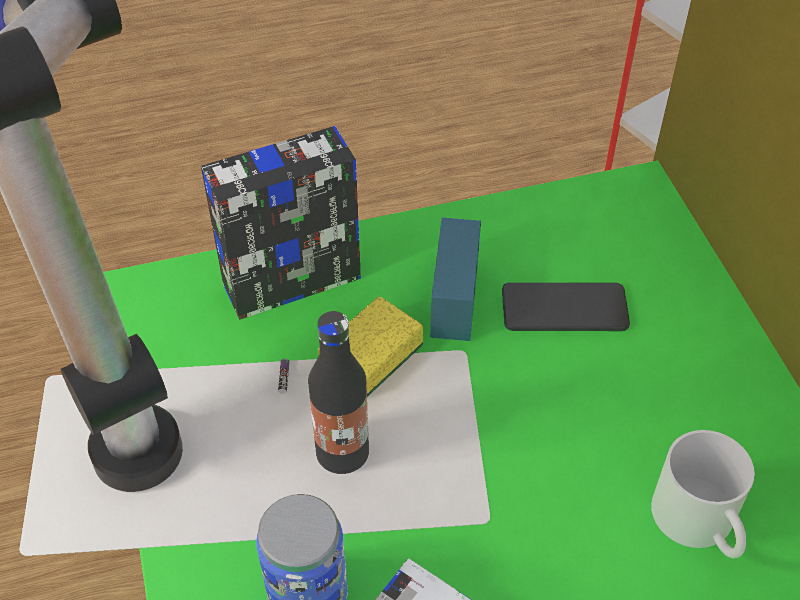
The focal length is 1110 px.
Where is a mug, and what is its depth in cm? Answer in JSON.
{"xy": [708, 479], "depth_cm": 122.4}
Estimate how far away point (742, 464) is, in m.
1.157
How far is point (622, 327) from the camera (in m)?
1.360
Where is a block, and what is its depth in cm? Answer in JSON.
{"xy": [455, 279], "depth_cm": 131.7}
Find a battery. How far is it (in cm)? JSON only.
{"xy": [283, 376], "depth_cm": 130.8}
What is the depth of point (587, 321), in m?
1.365
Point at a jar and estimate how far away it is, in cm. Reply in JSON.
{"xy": [302, 550], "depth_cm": 102.4}
